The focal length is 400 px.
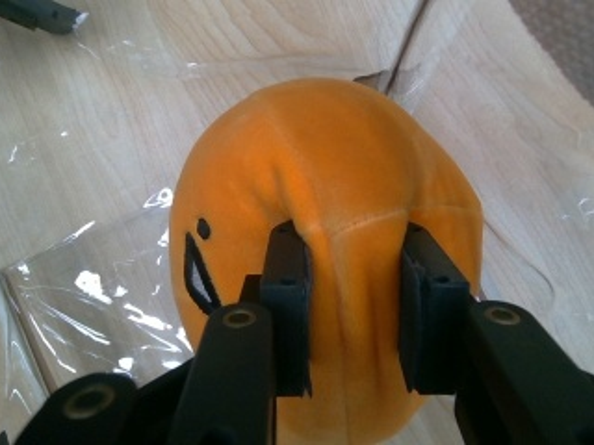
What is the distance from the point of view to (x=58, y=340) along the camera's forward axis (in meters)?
0.228

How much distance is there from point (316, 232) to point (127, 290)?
174mm

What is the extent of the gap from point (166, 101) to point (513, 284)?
21.7 cm

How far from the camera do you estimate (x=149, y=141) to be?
229mm

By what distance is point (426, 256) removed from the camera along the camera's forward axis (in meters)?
0.084

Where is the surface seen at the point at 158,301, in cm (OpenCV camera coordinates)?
(-7.6, 4.3, 22.5)

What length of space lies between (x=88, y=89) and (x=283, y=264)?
207mm

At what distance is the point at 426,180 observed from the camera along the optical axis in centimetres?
11.0

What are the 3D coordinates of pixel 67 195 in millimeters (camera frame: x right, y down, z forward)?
(-129, -15, 230)

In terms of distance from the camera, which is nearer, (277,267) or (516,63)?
(277,267)

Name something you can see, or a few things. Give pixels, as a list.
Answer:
- clear plastic bag [104, 306]

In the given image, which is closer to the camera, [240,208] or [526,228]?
[240,208]

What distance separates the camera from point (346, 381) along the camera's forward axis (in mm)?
91

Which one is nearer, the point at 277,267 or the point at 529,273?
the point at 277,267

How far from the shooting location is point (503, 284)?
8.43 inches

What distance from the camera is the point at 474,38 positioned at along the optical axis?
21.9cm

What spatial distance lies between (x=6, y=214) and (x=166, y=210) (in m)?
0.092

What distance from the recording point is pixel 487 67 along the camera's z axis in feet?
0.717
